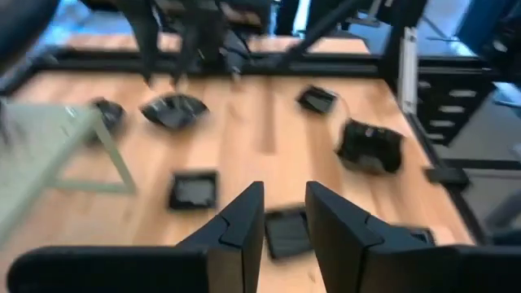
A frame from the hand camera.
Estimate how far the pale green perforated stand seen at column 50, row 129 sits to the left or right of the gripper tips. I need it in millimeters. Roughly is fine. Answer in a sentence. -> Measured sideways from the fingers, the position of the pale green perforated stand seen at column 50, row 129 is 201 millimetres left.
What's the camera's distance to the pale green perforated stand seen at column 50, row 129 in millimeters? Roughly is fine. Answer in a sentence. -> From the viewpoint of this photo, the pale green perforated stand seen at column 50, row 129 is 233 millimetres away.
